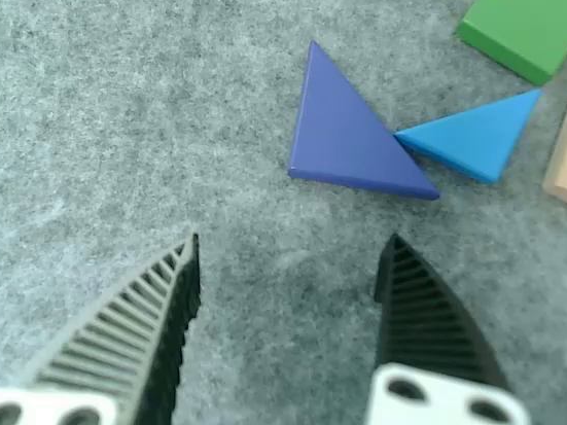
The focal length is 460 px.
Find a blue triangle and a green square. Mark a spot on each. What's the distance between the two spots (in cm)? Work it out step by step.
Blue triangle: pixel (472, 141), depth ≈ 14.5 cm
Green square: pixel (521, 23), depth ≈ 15.4 cm
Gap across the image ≈ 4.5 cm
Depth gap = 15.4 - 14.5 = 0.9 cm
Total distance = √(gap across the image² + depth gap²) = √(4.5² + 0.9²) = 4.6 cm
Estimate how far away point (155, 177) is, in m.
0.163
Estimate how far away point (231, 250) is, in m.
0.155
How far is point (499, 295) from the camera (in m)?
0.150
